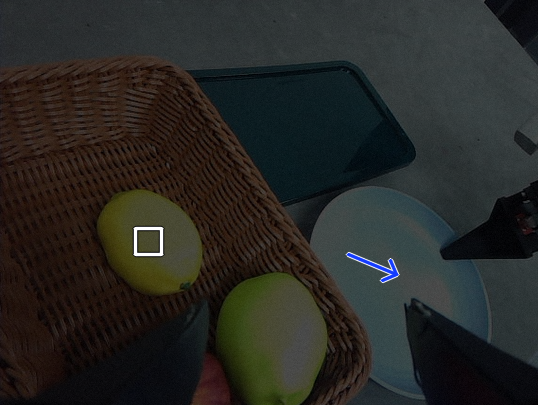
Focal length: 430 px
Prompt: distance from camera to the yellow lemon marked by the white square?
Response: Roughly 10.6 inches.

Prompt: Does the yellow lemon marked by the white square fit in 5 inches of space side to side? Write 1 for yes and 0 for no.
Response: 1

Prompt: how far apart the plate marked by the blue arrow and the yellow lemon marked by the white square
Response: I get 9.7 inches.

